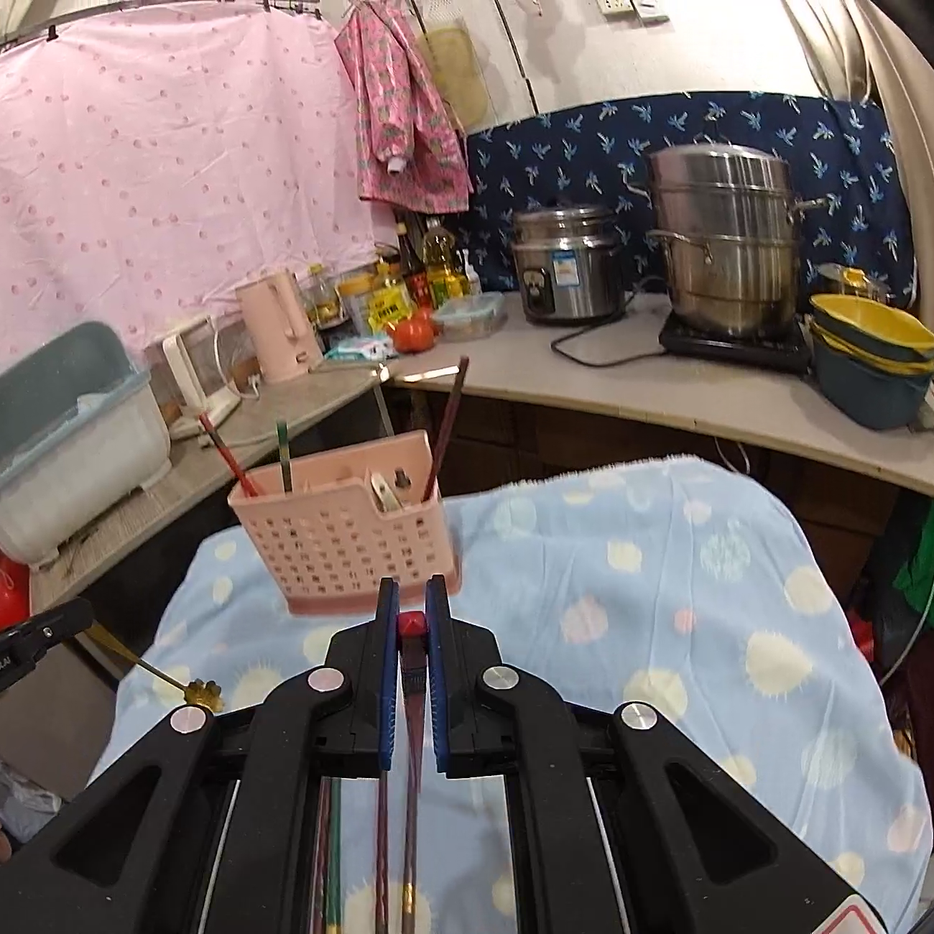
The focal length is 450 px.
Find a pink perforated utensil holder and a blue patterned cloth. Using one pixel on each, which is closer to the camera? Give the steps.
Pink perforated utensil holder: pixel (325, 539), depth ≈ 38.9 cm
Blue patterned cloth: pixel (580, 154), depth ≈ 82.2 cm
Comparison: 38.9 < 82.2
Closer: pink perforated utensil holder
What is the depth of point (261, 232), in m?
0.949
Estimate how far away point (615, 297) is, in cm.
84.4
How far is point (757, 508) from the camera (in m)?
0.342
